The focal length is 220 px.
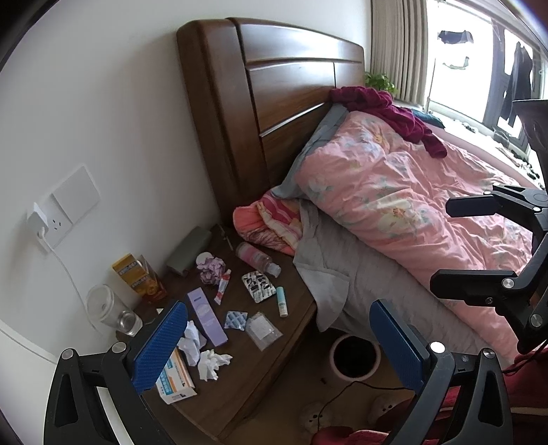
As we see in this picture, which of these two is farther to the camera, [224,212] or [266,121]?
[224,212]

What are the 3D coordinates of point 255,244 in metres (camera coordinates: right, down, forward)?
(-0.051, 0.062, 0.604)

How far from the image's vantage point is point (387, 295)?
0.468 meters

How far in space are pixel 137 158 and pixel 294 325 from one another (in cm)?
50.5

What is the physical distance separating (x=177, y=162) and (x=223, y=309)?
0.379 metres

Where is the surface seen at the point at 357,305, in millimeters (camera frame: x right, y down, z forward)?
(214, 209, 495)

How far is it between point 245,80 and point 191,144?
0.217m

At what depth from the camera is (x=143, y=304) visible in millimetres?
488

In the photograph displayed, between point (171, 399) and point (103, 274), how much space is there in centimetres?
32.6

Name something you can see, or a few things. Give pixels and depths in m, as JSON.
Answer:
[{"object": "medicine box", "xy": [177, 378], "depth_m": 0.322}]

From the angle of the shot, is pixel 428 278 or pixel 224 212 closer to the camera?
pixel 428 278

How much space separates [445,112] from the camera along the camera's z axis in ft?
4.939

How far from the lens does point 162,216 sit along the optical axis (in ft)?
1.699

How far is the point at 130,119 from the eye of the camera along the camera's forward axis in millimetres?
346

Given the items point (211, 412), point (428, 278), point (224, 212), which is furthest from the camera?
point (224, 212)

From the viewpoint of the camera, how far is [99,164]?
322mm

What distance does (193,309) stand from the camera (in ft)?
1.540

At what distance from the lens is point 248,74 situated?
17.60 inches
